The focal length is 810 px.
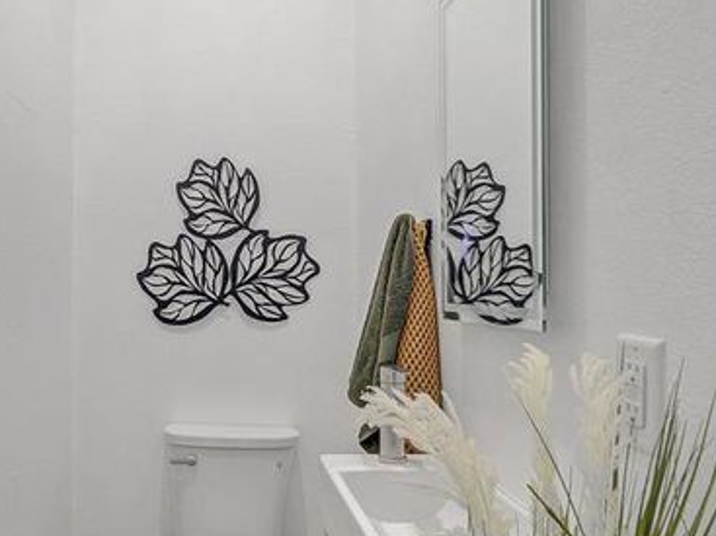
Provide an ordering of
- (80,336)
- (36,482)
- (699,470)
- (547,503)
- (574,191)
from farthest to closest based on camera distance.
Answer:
1. (80,336)
2. (36,482)
3. (574,191)
4. (699,470)
5. (547,503)

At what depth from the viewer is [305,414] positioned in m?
2.51

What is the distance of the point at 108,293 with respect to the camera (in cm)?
245

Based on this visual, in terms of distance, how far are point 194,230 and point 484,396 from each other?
125 centimetres

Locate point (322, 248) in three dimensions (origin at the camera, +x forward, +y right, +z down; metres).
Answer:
(2.56, -0.12, -0.06)

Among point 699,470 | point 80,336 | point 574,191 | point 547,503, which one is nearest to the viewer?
point 547,503

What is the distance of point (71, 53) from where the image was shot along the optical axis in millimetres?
2429

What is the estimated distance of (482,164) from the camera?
149 centimetres

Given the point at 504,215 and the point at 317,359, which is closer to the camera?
the point at 504,215

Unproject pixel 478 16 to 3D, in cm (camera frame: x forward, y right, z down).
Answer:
(150, 21, -45)

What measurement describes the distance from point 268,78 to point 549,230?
154cm

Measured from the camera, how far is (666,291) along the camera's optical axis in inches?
36.9

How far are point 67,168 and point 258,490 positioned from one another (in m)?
1.11

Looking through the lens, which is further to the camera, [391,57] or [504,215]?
[391,57]

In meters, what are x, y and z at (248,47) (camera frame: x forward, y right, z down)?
(2.57, -0.35, -0.69)

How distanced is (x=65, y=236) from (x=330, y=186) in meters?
0.83

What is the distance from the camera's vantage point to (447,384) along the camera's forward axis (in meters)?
1.79

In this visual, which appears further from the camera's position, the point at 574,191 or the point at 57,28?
the point at 57,28

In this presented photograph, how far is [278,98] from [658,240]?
180cm

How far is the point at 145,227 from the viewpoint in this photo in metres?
2.48

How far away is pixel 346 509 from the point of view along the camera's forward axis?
4.50ft

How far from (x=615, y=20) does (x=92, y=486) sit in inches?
79.4

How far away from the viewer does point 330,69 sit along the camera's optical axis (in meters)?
2.61
